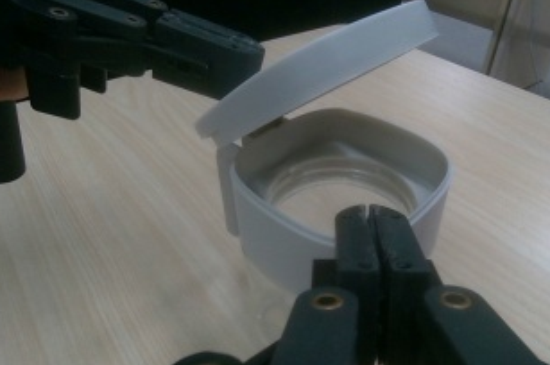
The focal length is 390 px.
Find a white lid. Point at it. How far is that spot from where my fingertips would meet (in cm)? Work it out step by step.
Where the fingertips would meet: pixel (361, 234), depth ≈ 11.2 cm
White lid: pixel (360, 45), depth ≈ 10.4 cm
Ahead = object depth - fingertip depth = 10.4 - 11.2 = -0.8 cm
Right of the fingertips ≈ -0.1 cm
Down from the fingertips ≈ -5.1 cm
Total distance = √(ahead² + right² + down²) = √((-0.8)² + (-0.1)² + (-5.1)²) = 5.2 cm
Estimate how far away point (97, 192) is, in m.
0.290
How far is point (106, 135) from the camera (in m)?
0.347
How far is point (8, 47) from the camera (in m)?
0.130
